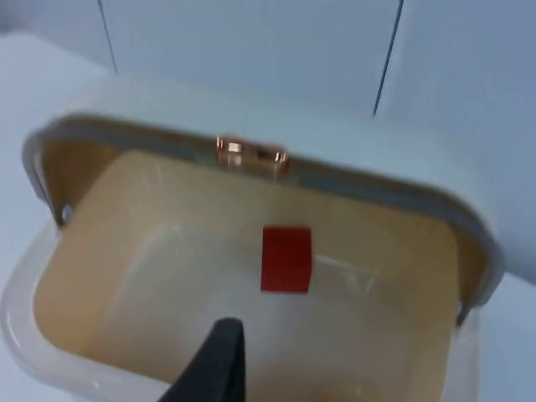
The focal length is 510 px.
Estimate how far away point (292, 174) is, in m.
0.299
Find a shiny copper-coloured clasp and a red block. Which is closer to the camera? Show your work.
Shiny copper-coloured clasp: at (235, 152), depth ≈ 30.4 cm
Red block: at (287, 247), depth ≈ 53.9 cm
Compare the depths: 30.4 < 53.9
Answer: shiny copper-coloured clasp
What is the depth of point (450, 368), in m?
0.353
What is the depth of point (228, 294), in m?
0.544
